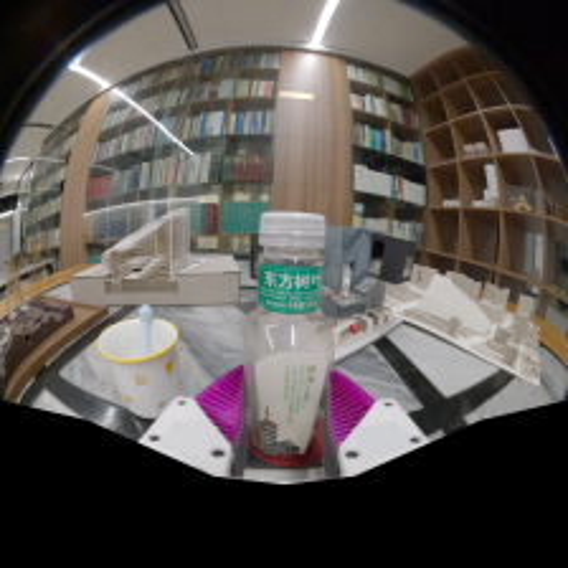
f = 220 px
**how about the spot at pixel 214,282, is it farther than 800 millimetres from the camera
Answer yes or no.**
no

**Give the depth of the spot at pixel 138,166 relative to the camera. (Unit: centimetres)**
about 167 centimetres

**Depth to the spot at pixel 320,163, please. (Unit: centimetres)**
about 181 centimetres

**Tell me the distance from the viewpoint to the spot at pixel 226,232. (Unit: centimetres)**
about 192 centimetres

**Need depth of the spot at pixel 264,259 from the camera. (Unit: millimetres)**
about 123 millimetres

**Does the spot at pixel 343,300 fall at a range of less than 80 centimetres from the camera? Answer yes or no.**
yes

